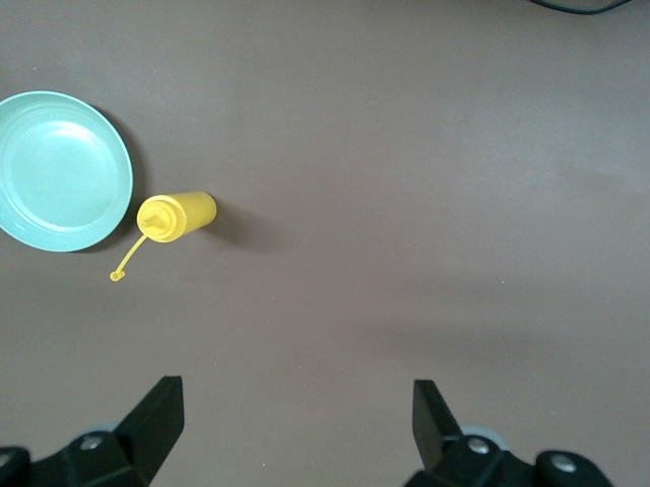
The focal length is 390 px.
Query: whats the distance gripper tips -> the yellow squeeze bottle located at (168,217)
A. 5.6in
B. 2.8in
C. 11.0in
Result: C
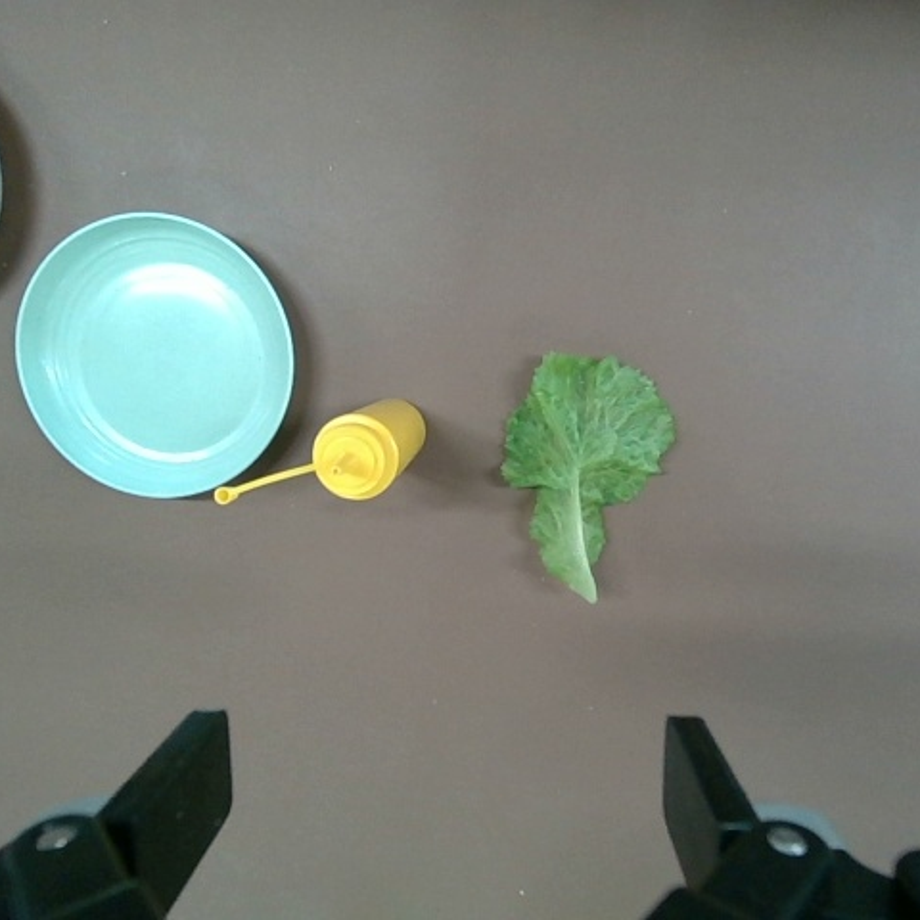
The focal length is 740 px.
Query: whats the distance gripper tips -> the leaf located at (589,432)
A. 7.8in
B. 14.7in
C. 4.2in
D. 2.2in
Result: B
